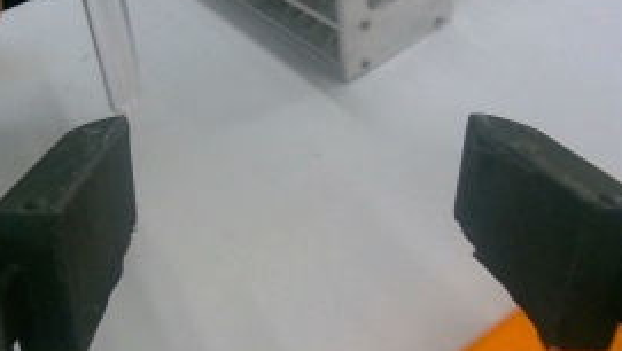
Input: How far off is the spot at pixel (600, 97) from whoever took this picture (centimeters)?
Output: Roughly 30.8 centimeters
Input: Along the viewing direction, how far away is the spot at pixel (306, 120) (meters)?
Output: Roughly 0.320 meters
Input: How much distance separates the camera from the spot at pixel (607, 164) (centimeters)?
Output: Roughly 27.5 centimeters
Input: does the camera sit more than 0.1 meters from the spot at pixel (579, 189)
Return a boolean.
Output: False
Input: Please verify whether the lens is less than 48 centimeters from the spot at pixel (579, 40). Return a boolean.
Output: True
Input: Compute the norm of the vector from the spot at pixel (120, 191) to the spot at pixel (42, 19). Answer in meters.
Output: Roughly 0.444 meters
